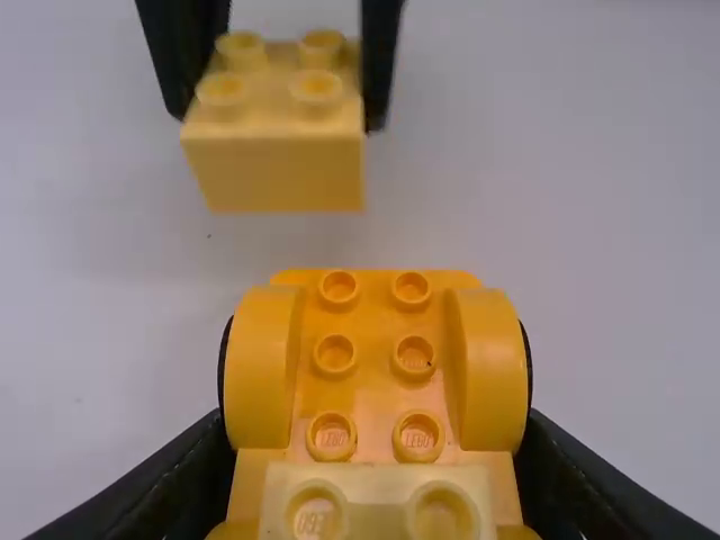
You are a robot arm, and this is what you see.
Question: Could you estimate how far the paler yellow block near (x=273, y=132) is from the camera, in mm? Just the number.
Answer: 75

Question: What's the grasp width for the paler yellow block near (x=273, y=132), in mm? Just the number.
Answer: 31

